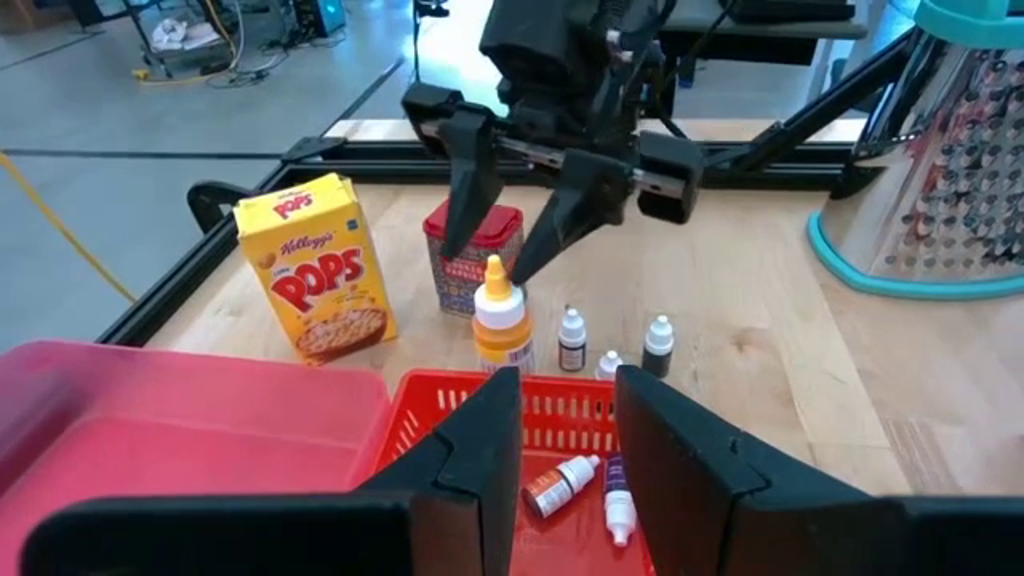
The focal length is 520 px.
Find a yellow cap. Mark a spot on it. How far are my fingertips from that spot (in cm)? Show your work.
Where the fingertips would meet: at (564, 384), depth ~ 11.0 cm
Yellow cap: at (496, 280), depth ~ 27.3 cm
Forward = object depth - fingertip depth = 27.3 - 11.0 = 16.3 cm
Right of the fingertips ~ -2.0 cm
Down from the fingertips ~ -2.6 cm
Distance = sqrt(forward**2 + right**2 + down**2) = sqrt(16.3**2 + (-2.0)**2 + (-2.6)**2) = 16.6 cm
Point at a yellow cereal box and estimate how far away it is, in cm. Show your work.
Position in the image: (304, 232)
Edges: (265, 287), (373, 251)
Span in pixels = sqrt((373 - 265)**2 + (287 - 251)**2) = 114 px
True span ~ 7.0 cm
Depth = focal length * true span / span in pixels = 520 * 7.0 / 114 = 31.9 cm
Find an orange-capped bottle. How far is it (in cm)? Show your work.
Position in the image: (503, 328)
Edges: (474, 317), (527, 312)
Span in pixels = sqrt((527 - 474)**2 + (317 - 312)**2) = 53 px
True span ~ 2.9 cm
Depth = focal length * true span / span in pixels = 520 * 2.9 / 53 = 28.5 cm
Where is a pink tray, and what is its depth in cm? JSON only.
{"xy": [133, 423], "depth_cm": 34.8}
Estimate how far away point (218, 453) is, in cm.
32.7
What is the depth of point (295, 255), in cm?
32.1
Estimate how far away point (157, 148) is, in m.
2.83
